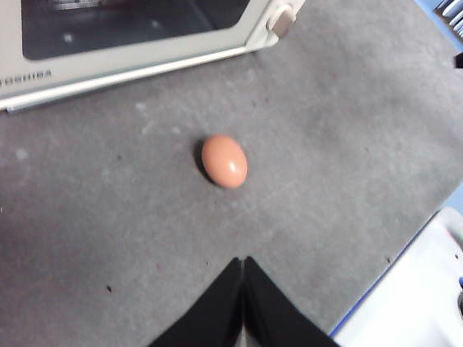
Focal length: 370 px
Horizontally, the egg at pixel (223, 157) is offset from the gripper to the left.
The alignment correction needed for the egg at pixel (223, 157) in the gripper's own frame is 0.8 in to the left and 1.5 in down.
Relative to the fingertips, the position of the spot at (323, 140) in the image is higher.
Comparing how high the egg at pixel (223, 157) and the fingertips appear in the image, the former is higher.
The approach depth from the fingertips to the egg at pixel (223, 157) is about 9.7 in.
